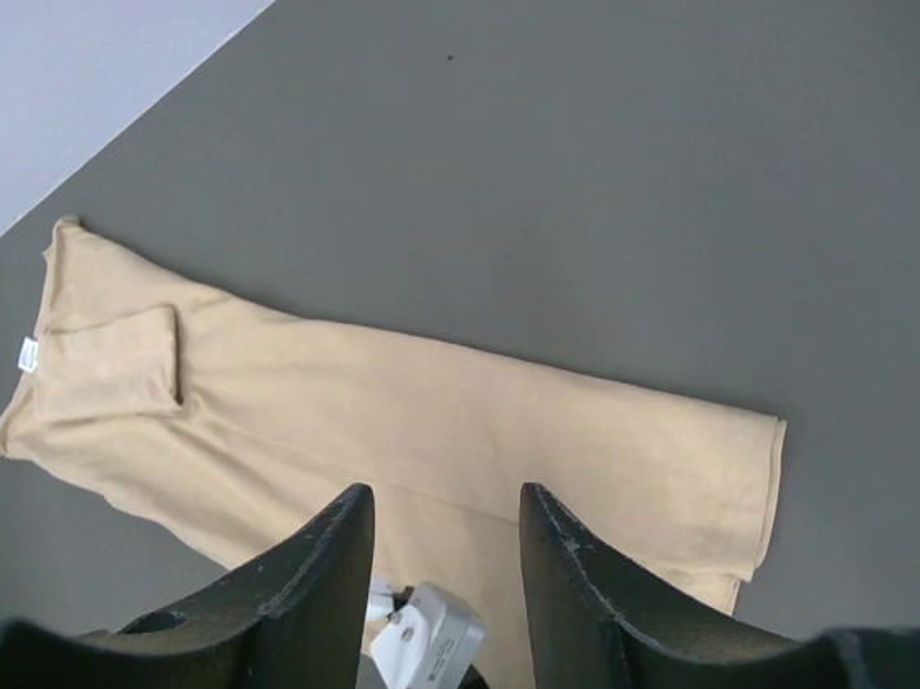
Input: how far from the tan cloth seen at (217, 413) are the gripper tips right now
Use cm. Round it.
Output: 40
